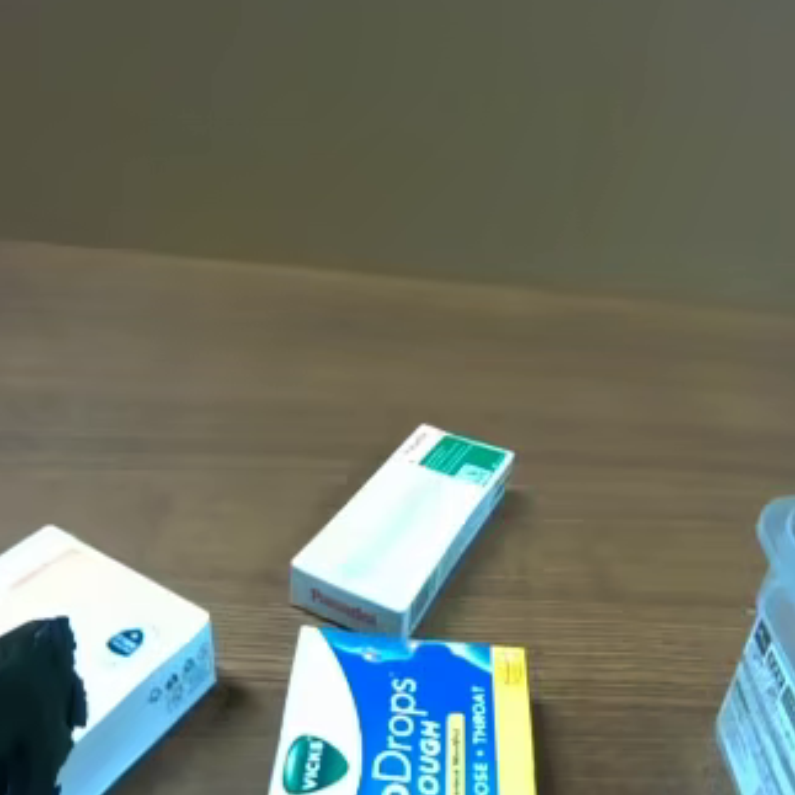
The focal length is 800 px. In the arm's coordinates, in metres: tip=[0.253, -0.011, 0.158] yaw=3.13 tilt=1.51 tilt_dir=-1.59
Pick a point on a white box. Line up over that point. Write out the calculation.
White box: pixel (370, 572)
Going straight down, the gripper lands: below the picture
Gap right in the picture: about -0.017 m
Gap up in the picture: about 0.163 m
Picture right, in the arm's axes = (cos(yaw), sin(yaw)) = (cos(3.13), sin(3.13)) = (-1.000, 0.012)
Picture up, in the arm's axes = (-sin(yaw), cos(yaw)) = (-0.012, -1.000)
Move = gap right * picture right + gap up * picture up = -0.017 * (-1.000, 0.012) + 0.163 * (-0.012, -1.000) = (0.015, -0.163) m
Target = tip + move = (0.253, -0.011) + (0.015, -0.163) = (0.268, -0.174) m
Length of the move = sqrt(0.015^2 + (-0.163)^2) = 0.164 m
Lined up to begin with (within 0.02 m)? 0.164 >= 0.02, so no
